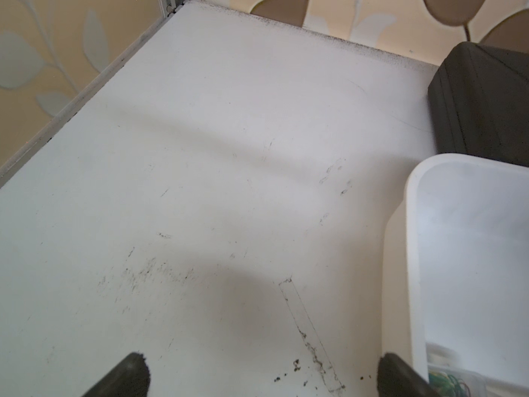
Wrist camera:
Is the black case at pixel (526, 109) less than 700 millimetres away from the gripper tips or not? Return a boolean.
True
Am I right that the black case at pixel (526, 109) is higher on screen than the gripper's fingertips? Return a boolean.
True
